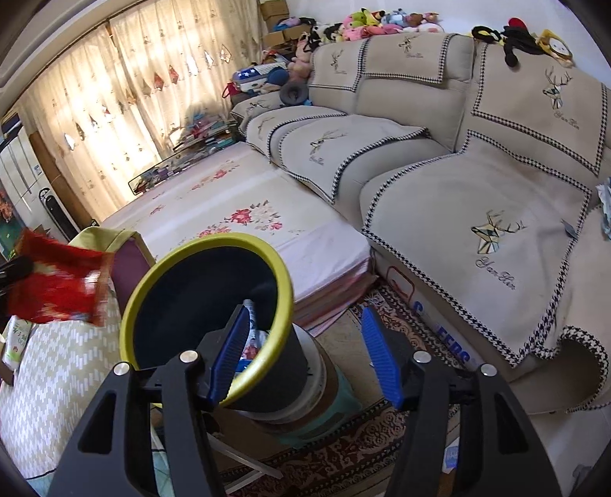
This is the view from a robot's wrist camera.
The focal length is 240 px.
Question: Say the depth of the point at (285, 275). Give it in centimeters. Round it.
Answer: 24 centimeters

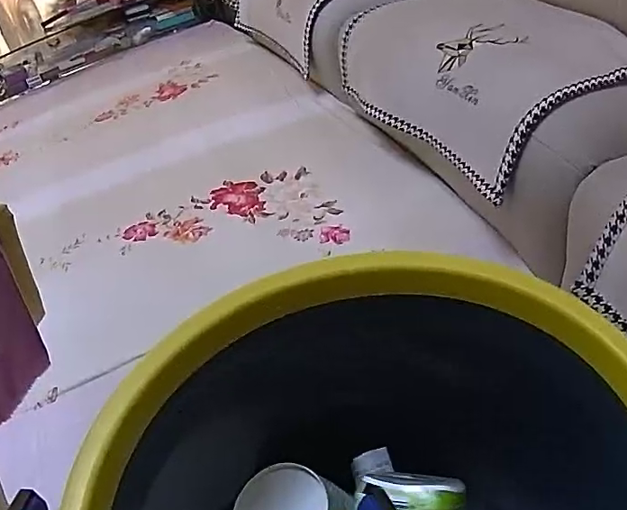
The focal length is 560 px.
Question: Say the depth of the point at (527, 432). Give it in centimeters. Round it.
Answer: 24 centimeters

